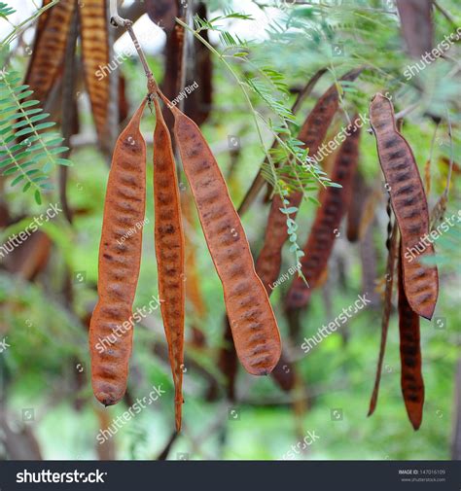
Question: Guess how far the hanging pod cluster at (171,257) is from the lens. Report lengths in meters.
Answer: Approximately 0.522 meters.

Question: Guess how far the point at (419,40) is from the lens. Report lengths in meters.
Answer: Approximately 0.703 meters.

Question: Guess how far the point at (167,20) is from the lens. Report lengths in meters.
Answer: Approximately 0.588 meters.

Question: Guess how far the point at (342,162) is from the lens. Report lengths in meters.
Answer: Approximately 0.751 meters.

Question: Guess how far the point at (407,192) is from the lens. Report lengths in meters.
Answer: Approximately 0.566 meters.

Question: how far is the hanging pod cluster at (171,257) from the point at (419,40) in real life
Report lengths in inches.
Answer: About 10.7 inches, straight-line.

